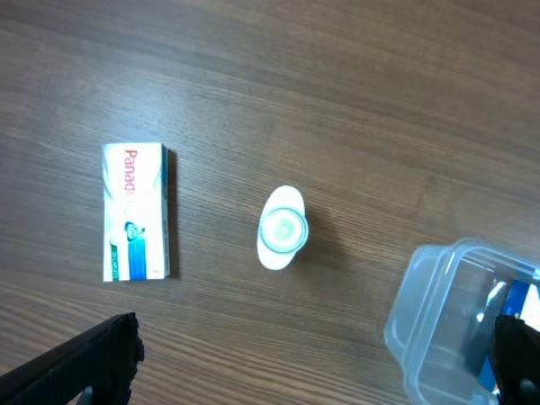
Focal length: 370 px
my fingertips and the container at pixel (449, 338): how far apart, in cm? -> 32.2 cm.
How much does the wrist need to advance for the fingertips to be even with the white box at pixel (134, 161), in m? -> 0.229 m.
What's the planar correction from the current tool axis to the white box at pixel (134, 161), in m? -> 0.159 m to the left, 0.034 m down.
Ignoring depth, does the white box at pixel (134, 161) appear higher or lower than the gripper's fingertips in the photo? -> Higher.
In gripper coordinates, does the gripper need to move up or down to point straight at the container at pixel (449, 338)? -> Down.
